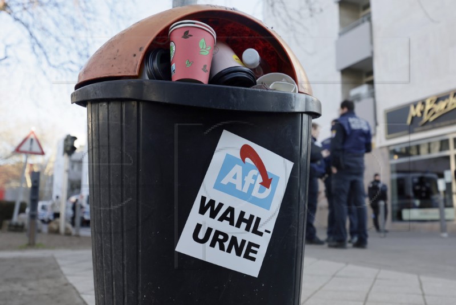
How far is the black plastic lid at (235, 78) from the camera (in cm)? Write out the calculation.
Endpoints: (210, 78), (256, 82)
Real size ≈ 17.0 cm
Apparent size = √((256 - 210)² + (82 - 78)²) = 46 px
Focal length ≈ 410 px
Distance = focal length × real size / apparent size = 410 × 17.0 / 46 = 151.5 cm
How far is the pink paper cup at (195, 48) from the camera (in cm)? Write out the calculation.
Endpoints: (191, 20), (191, 81)
Real size ≈ 22.4 cm
Apparent size = 81 - 20 = 61 px
Distance = focal length × real size / apparent size = 410 × 22.4 / 61 = 150.6 cm
